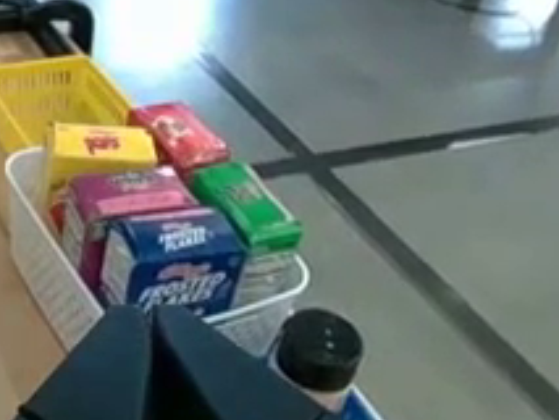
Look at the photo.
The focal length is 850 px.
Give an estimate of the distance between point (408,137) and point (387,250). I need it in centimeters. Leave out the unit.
55.1
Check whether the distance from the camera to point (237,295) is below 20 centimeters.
No
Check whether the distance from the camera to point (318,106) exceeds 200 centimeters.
Yes
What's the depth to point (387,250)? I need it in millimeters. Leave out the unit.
2169
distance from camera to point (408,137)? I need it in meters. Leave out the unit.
2.614
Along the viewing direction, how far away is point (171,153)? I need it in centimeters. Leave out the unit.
56.6
